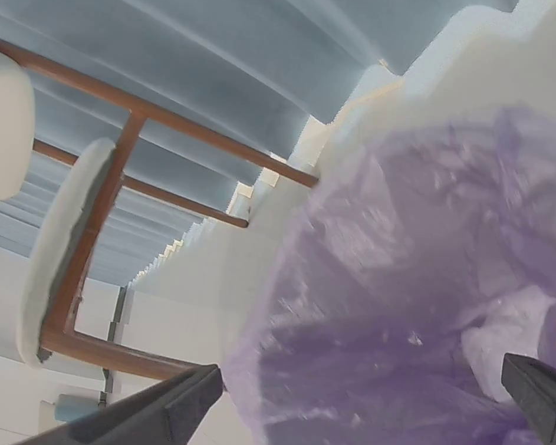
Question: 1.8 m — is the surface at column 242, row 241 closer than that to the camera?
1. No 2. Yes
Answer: 2. Yes

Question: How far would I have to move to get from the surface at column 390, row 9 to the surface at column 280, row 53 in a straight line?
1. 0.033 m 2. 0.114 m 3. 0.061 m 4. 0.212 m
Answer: 4. 0.212 m

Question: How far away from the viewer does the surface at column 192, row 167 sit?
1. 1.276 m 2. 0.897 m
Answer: 2. 0.897 m

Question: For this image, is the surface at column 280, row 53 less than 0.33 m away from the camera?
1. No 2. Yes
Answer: 1. No

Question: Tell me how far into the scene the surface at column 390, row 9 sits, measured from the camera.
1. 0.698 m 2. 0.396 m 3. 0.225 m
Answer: 2. 0.396 m

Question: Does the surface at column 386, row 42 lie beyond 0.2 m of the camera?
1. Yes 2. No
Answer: 1. Yes

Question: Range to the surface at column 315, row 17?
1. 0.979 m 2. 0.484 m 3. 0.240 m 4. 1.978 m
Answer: 2. 0.484 m

